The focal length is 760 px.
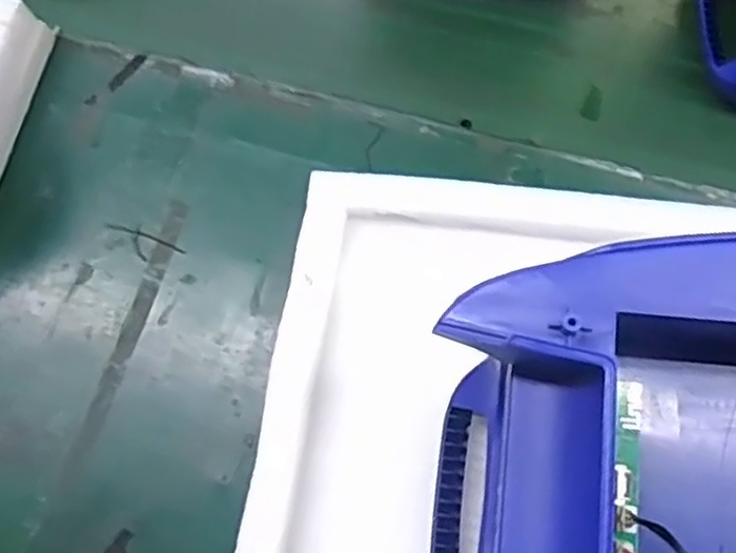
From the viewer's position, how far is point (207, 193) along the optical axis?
0.49 m

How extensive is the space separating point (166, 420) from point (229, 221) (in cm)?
12.3

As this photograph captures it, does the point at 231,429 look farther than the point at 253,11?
No

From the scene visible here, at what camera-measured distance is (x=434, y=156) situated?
49.0cm

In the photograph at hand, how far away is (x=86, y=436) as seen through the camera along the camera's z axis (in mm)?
458

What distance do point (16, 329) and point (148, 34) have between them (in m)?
0.23

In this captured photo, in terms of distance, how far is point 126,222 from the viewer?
489 mm

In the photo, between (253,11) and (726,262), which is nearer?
(726,262)

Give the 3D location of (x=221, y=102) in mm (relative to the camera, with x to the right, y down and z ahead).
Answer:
(-96, -116, 504)

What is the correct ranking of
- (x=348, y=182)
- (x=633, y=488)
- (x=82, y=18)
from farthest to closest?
(x=82, y=18) > (x=348, y=182) > (x=633, y=488)

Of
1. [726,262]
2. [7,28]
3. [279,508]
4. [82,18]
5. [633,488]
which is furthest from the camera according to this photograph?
[82,18]

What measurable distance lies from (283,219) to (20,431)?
19.5 centimetres

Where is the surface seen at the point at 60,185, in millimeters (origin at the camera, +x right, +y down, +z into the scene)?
(-197, -61, 505)

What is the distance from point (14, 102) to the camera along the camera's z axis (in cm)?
50.2

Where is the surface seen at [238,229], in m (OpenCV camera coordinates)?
(-0.079, -0.031, 0.479)

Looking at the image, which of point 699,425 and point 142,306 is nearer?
point 699,425

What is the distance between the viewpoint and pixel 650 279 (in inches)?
8.84

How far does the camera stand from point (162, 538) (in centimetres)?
43.6

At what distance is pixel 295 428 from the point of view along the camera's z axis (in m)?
0.41

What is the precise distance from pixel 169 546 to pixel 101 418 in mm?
83

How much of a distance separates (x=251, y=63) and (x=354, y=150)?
0.11 meters

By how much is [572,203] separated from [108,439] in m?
0.30

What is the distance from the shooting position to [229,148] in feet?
1.62
